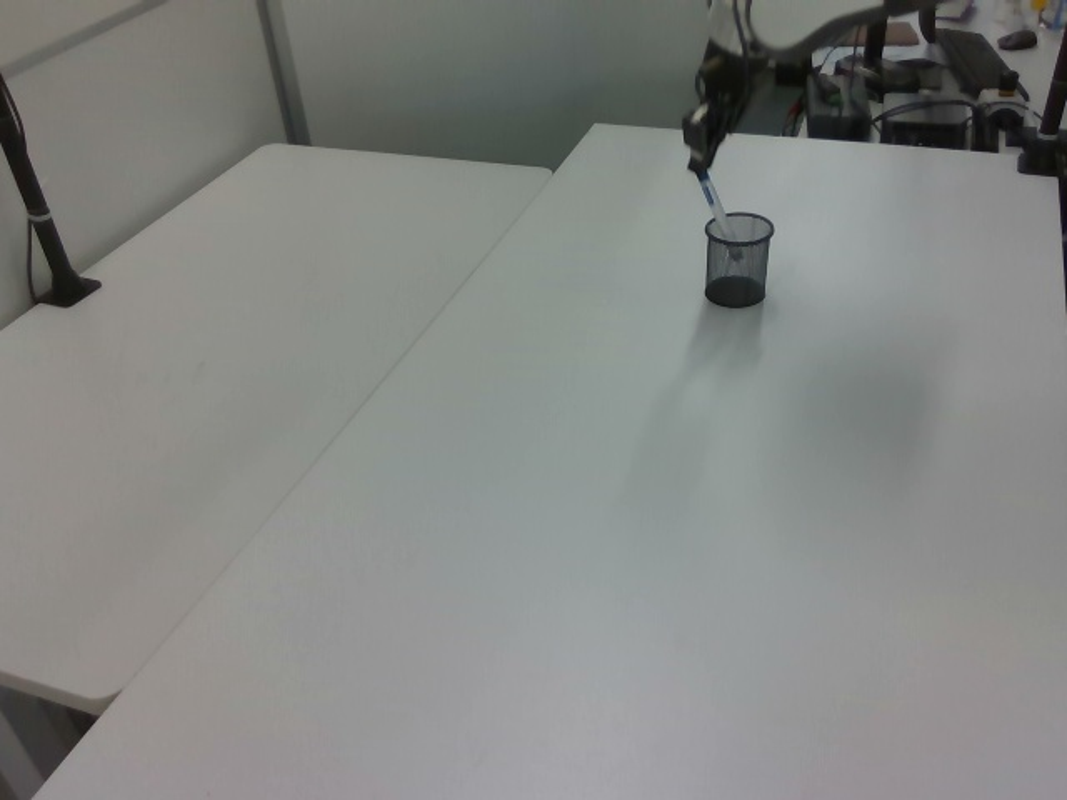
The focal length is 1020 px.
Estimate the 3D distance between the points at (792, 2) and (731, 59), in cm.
18.6
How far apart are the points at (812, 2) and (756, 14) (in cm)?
5.9
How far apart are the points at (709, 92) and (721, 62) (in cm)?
3.9
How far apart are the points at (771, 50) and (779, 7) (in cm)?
4.7
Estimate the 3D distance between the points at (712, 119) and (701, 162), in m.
0.072
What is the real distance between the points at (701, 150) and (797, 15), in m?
0.278
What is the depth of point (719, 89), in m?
1.199
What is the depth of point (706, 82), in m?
1.206
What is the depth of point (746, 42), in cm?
114.4
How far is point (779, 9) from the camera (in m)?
0.996
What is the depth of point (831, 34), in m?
0.995
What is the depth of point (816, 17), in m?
0.985
